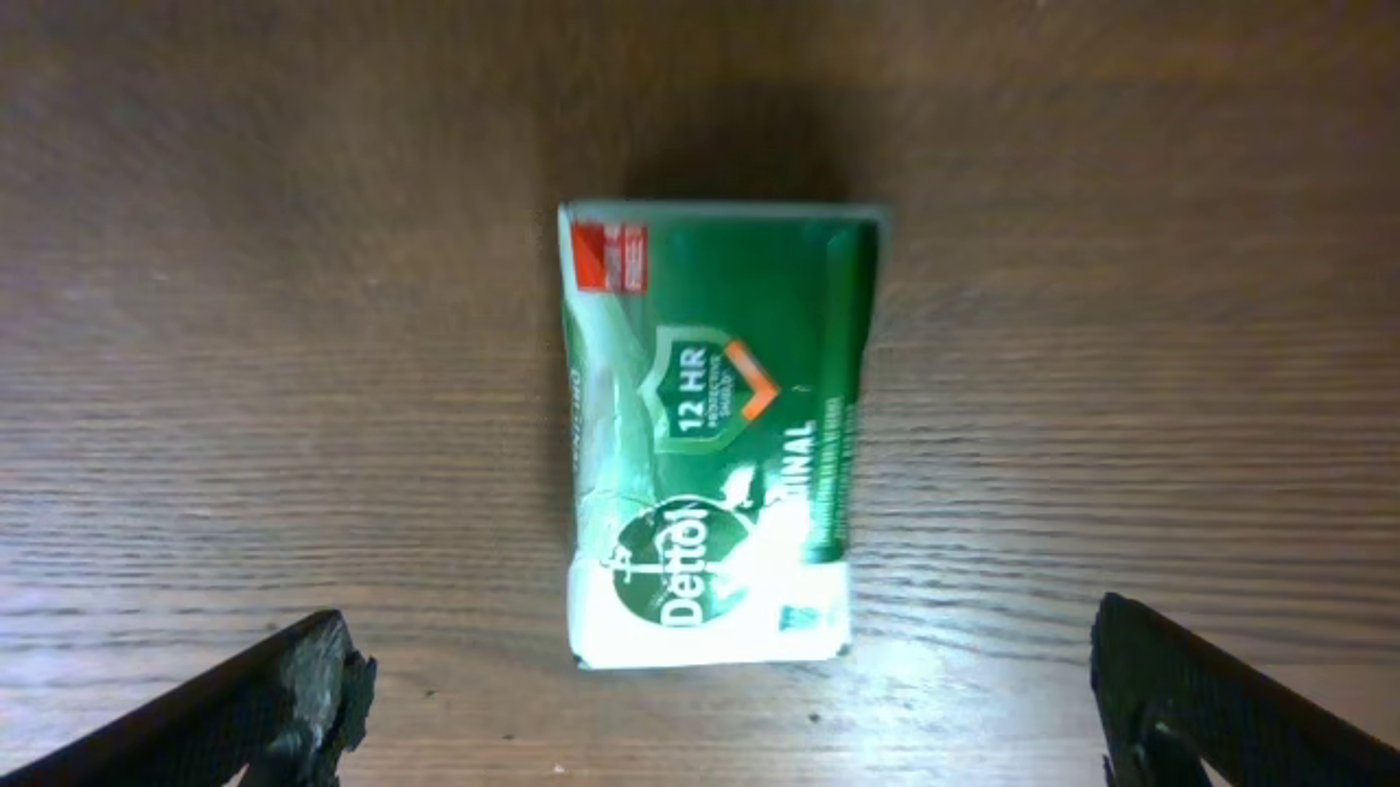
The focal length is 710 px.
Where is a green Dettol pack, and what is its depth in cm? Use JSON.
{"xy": [716, 287], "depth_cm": 11.5}
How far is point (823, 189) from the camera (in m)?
0.14
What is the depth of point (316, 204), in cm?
14.0
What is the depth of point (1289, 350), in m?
0.15
